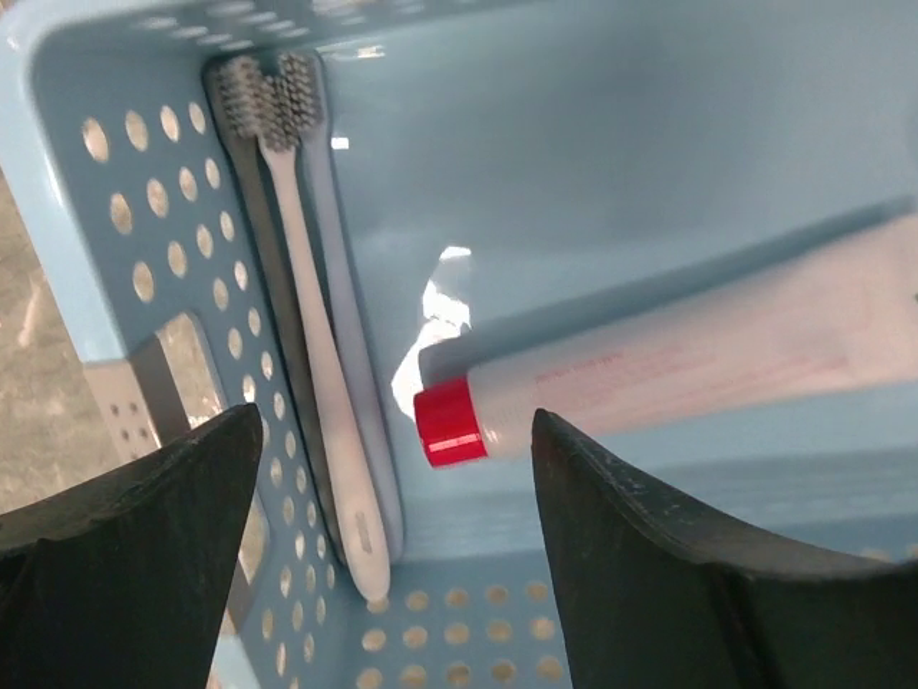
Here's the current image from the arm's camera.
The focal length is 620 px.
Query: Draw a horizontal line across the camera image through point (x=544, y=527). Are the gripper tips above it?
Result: Yes
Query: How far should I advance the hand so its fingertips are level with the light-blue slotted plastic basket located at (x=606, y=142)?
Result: Approximately 81 millimeters
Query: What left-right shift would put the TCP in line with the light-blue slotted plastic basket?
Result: Right by 60 millimeters
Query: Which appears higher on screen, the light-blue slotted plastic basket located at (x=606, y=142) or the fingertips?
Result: The light-blue slotted plastic basket located at (x=606, y=142)
